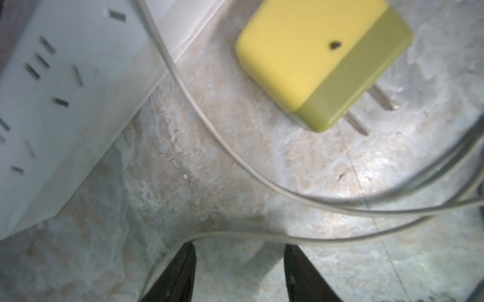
### Whether the white power strip is to the gripper's right. (Y/N)
N

### Whether the yellow cube-shaped plug adapter is to the gripper's right. (Y/N)
Y

### My hand camera: how far up or down to the yellow cube-shaped plug adapter from my aim in millimeters? Leave out the unit. Positive means up.
+92

### Could you estimate how far the white power strip is from the camera in millimeters? Leave out the unit.
69

### In the wrist-mounted camera's frame, is an up or a down shift needed to point at the white power strip?
up

